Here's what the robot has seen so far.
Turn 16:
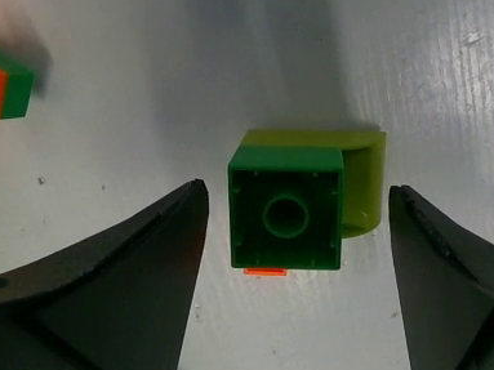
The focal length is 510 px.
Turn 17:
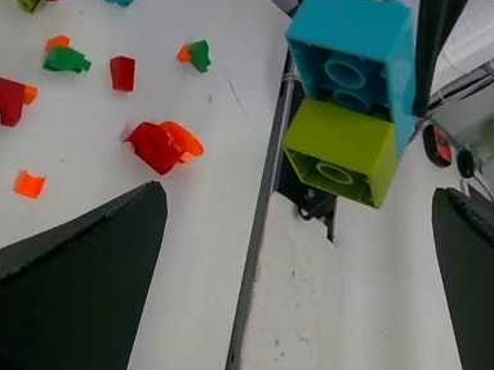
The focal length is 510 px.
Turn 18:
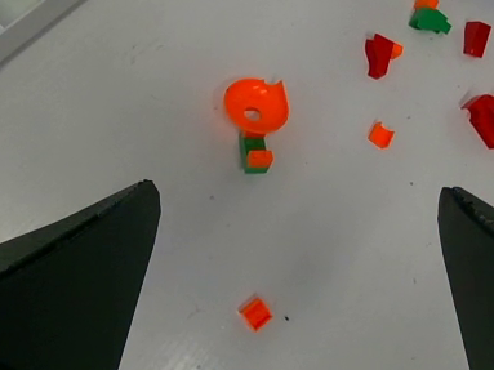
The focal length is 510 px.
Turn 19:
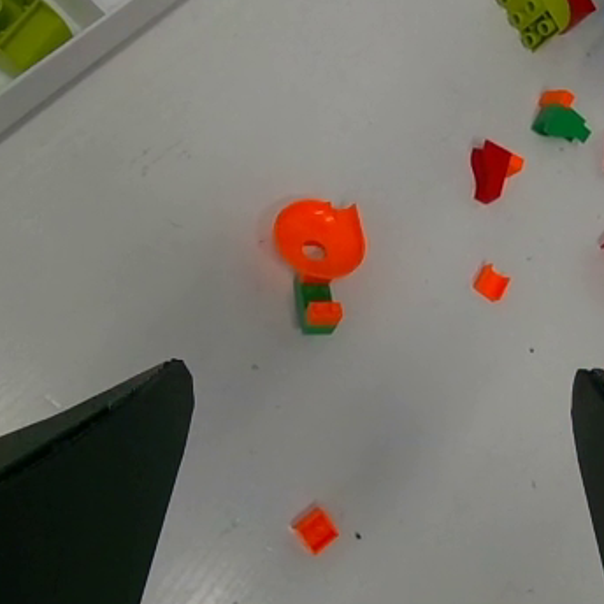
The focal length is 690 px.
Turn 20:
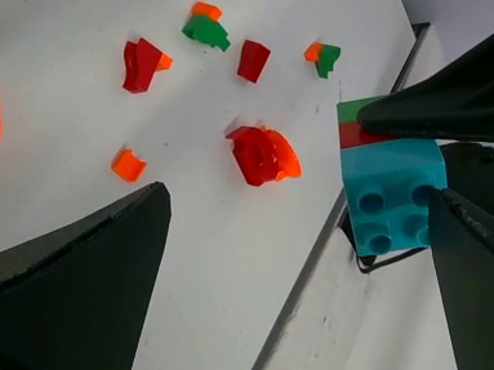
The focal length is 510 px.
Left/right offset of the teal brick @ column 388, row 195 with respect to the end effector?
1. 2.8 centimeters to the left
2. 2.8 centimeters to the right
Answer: 2
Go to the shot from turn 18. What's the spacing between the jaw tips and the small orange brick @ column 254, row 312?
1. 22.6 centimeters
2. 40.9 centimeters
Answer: 1
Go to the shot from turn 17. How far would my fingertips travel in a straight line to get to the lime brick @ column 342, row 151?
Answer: 1.9 centimeters
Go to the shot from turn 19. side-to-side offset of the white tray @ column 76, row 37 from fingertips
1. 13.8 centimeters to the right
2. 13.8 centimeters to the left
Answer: 2
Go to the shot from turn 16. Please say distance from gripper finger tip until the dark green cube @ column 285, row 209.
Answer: 0.8 centimeters
